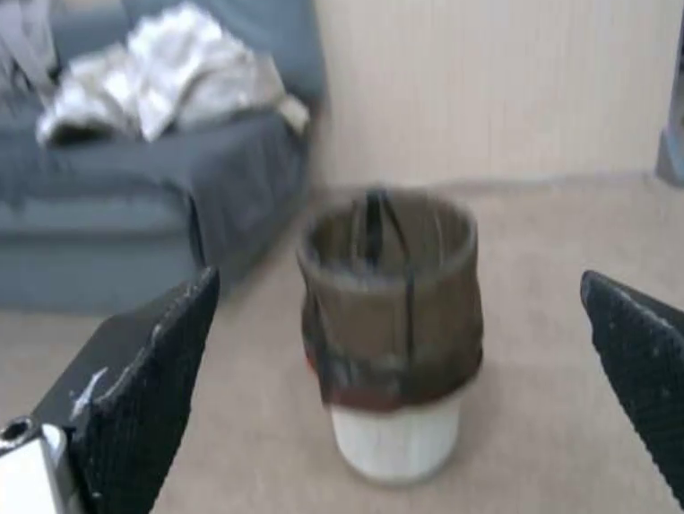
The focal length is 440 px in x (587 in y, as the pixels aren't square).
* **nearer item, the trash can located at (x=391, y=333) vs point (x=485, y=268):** trash can located at (x=391, y=333)
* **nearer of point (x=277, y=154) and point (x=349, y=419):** point (x=349, y=419)
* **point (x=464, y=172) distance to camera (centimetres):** 157.7
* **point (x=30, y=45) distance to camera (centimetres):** 164.4
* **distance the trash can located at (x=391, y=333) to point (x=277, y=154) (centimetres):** 86.0
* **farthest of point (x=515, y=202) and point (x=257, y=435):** point (x=515, y=202)
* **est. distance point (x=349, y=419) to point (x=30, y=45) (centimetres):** 171.2
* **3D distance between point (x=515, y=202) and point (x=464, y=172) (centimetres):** 23.5
